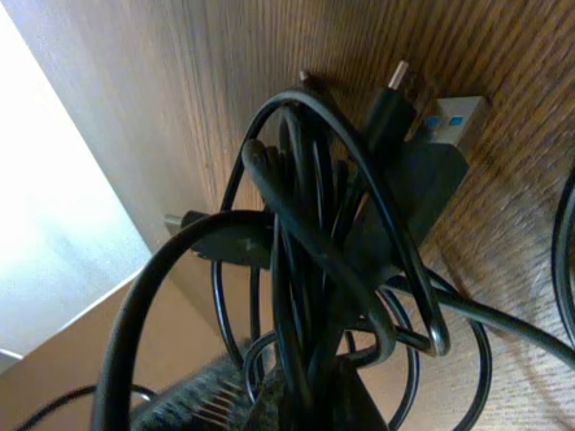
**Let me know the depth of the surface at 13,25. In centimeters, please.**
51.6 centimeters.

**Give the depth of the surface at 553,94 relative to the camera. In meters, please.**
0.070 meters.

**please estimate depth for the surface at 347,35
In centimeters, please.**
10.1 centimeters.

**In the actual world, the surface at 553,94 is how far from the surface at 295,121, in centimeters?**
6.0 centimeters.

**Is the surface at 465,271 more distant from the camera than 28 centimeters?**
No.

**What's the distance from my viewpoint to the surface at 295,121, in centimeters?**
11.0 centimeters.

